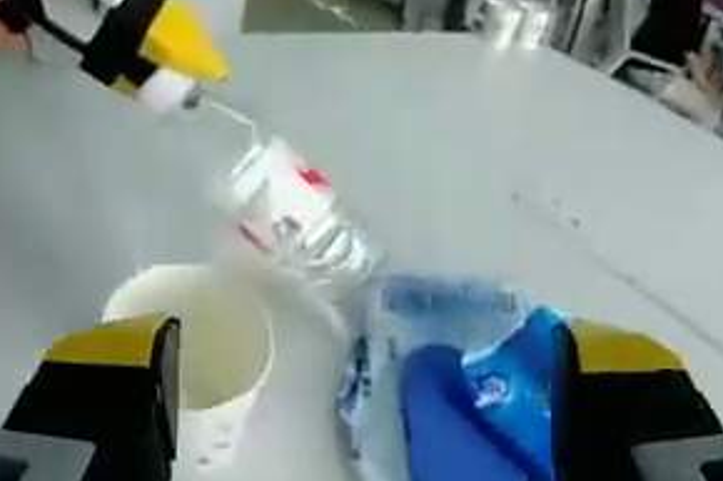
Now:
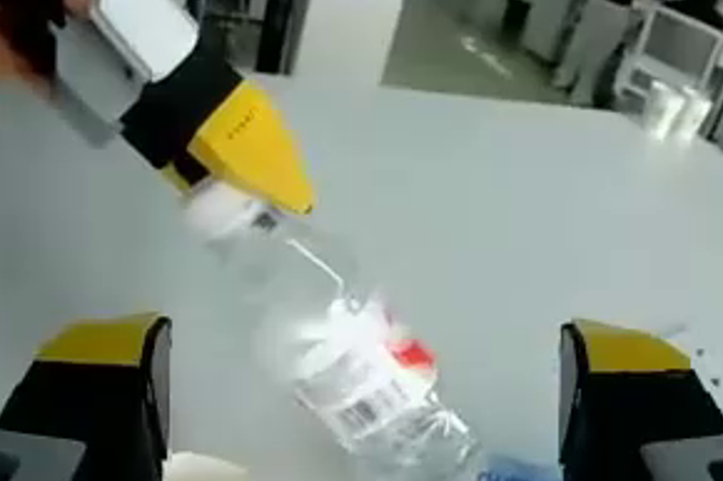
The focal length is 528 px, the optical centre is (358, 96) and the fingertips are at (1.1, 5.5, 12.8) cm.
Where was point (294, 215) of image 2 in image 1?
[214, 86]
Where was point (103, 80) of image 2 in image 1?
[78, 14]
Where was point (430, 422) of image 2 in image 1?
[340, 232]
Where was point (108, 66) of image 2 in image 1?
[81, 3]
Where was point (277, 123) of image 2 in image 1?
[198, 23]
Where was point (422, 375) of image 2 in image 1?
[322, 193]
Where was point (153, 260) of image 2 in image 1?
[100, 164]
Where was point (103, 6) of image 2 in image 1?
out of view
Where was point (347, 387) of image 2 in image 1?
[273, 206]
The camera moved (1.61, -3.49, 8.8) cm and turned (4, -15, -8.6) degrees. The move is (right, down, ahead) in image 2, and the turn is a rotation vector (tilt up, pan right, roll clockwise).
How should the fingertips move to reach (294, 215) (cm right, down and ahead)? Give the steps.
In image 1: (214, 86)
Lens distortion: small
Without the rotation = (214, 86) rotated by (-4, 15, 8.6) degrees = (355, 112)
Parallax in y = 112 − 215 = -103 px
Pixels from centre = 112 − 96 = 16 px
Depth = (focal length × move down − pixels from centre × move ahead) / parallax = (528 × (-3.49) − 16 × 8.8) / (-103) = (-1842.72 − 140.8) / (-103) = -1983.52 / (-103) = 19.3 cm
Right of the camera = (x − centre x) × depth / focal length = (294 − 358) × 19.3 / 528 = -2.3 cm
Down from the camera = (y − centre y) × depth / focal length = (215 − 96) × 19.3 / 528 = 4.3 cm
From the fingertips = (right, down, depth) − fingertips = (-2.3, 4.3, 19.3) − (1.1, 5.5, 12.8) = (-3.4, -1.2, 6.5) cm
Between the fingers? no
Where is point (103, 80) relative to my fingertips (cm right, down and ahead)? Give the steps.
In image 1: (78, 14)
Lens distortion: too large to triangulate
Depth ≈ 15.3 cm
Right of the camera ≈ -8.1 cm
Down from the camera ≈ -0.5 cm
From the fingertips = (right, down, depth) − fingertips = (-8.1, -0.5, 15.3) − (1.1, 5.5, 12.8) = (-9.2, -6.0, 2.5) cm
Between the fingers? no
